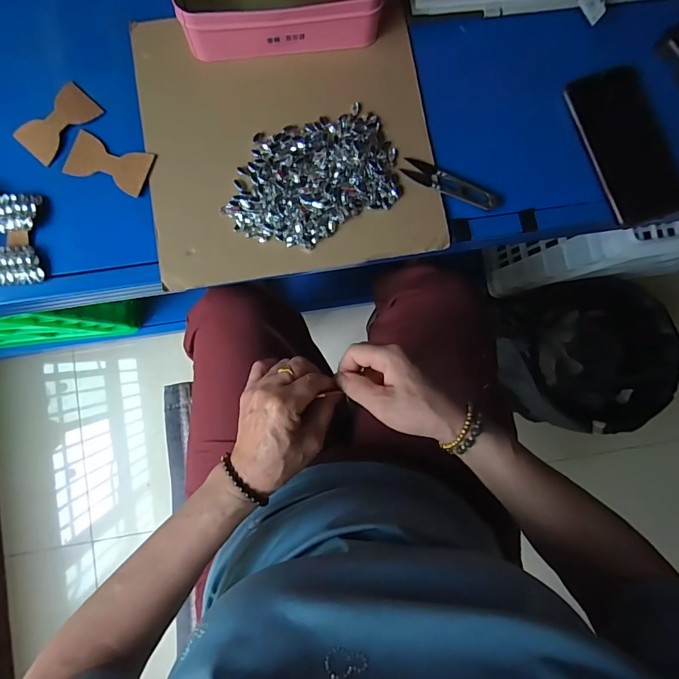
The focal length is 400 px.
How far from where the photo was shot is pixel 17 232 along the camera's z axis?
14.67 inches

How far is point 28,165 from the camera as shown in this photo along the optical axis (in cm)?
37.9

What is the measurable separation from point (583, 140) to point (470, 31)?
171mm

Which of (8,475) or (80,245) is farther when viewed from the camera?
(8,475)

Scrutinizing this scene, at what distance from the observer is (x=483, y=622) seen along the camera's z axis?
0.730 feet

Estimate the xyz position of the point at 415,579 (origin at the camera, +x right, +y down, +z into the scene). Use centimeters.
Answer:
(4.3, 13.8, 24.5)

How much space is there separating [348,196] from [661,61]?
0.365 meters

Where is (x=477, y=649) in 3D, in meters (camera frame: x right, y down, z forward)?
(0.067, 0.152, 0.213)

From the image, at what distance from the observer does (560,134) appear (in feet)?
1.357

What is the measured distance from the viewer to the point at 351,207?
15.47 inches

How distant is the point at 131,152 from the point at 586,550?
53.2 cm

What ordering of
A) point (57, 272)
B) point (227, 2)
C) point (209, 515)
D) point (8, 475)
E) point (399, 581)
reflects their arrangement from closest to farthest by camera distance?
point (399, 581)
point (209, 515)
point (57, 272)
point (227, 2)
point (8, 475)

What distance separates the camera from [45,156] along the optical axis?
0.382m

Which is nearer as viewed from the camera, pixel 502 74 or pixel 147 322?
pixel 502 74

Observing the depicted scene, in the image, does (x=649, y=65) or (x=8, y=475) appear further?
(x=8, y=475)

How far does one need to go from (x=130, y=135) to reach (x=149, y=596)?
1.352 ft

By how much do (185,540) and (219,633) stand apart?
100 mm

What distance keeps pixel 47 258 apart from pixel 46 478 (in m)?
1.293

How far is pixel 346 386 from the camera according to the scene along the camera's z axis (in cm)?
35.4

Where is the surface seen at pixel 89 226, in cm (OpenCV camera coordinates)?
(-25.0, -11.3, 38.2)

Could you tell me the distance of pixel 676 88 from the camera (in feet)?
1.373

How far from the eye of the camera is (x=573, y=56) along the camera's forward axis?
0.409 metres

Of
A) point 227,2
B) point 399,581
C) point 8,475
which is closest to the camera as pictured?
point 399,581
